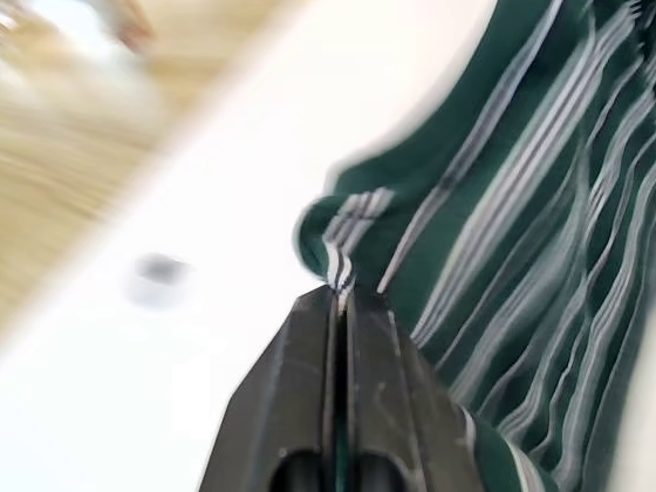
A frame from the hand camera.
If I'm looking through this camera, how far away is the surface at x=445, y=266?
That's 0.110 m.
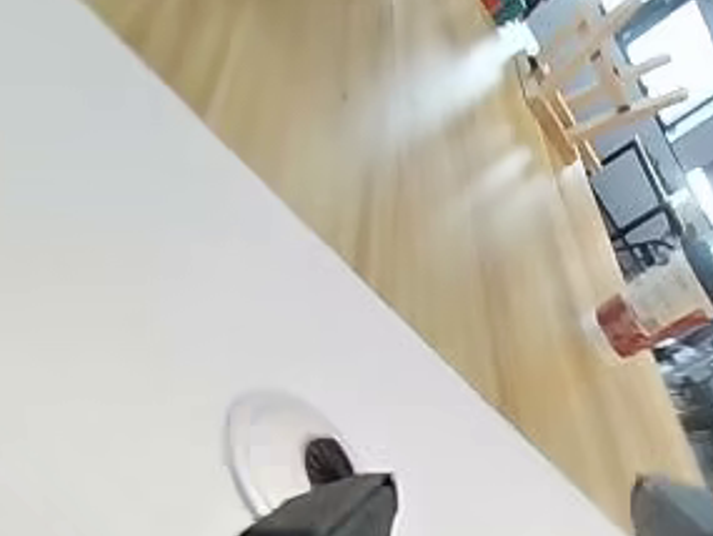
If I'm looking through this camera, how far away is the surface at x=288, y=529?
That's 0.076 m.
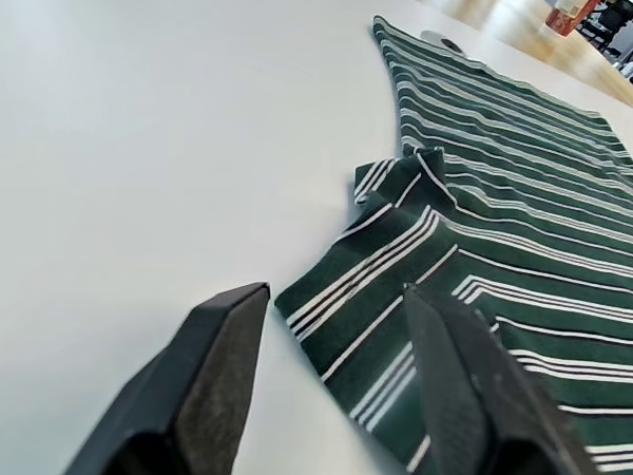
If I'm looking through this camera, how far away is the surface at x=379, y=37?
That's 0.293 m.
